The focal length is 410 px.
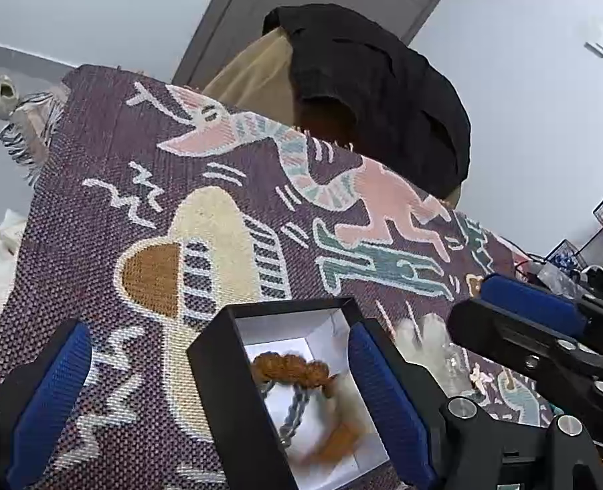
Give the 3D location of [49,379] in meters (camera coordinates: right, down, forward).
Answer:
(-0.056, 0.033, 0.079)

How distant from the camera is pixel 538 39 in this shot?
115.5 cm

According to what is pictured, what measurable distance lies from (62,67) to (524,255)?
1.78 metres

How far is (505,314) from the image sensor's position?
140 millimetres

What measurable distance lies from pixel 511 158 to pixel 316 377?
1258 mm

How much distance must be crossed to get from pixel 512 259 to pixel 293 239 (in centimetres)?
55.3

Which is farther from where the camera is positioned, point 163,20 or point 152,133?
point 163,20

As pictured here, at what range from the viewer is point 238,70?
66.8 cm

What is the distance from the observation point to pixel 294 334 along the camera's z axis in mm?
282

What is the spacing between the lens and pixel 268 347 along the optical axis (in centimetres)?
27.7

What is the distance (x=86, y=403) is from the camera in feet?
0.61

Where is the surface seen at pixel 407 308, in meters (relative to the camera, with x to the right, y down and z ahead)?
(0.115, 0.068, 0.430)

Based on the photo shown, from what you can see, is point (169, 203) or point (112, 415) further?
point (169, 203)

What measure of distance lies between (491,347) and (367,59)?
63.6 centimetres

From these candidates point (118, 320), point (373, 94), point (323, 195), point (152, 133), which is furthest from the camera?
point (373, 94)

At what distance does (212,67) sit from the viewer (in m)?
1.62

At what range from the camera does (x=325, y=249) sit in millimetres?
411

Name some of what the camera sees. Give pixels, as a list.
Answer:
- greenish strand [294, 412]
